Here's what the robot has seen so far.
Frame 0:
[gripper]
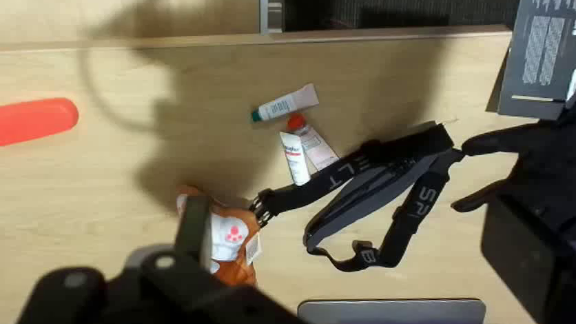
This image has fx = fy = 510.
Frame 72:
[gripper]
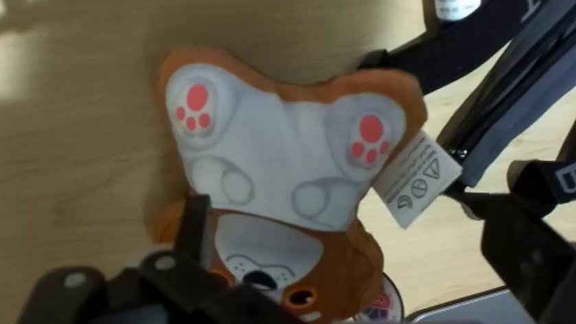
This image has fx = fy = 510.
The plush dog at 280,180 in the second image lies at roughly 18.5 cm from the camera.
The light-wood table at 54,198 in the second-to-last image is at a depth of 57.7 cm.
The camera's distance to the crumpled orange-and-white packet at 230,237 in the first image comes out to 52.9 cm.
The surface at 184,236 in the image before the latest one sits 12.9 cm from the camera.
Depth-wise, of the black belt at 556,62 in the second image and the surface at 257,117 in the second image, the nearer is the surface at 257,117 in the second image.
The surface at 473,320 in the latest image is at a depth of 36.7 cm.
